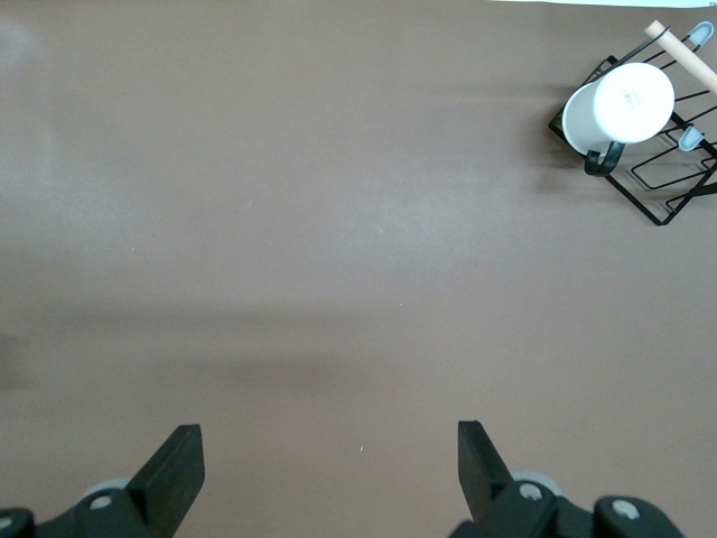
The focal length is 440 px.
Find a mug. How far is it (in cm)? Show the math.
Pixel: (618, 111)
Opposite edges: (591, 82), (641, 141)
Apparent span = √((641 - 591)² + (141 - 82)²) = 77 px
Actual span ≈ 8.9 cm
Depth = focal length × actual span / apparent span = 440 × 8.9 / 77 = 50.9 cm
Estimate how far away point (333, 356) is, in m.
0.639
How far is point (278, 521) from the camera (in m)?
0.649
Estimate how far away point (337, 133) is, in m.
0.627
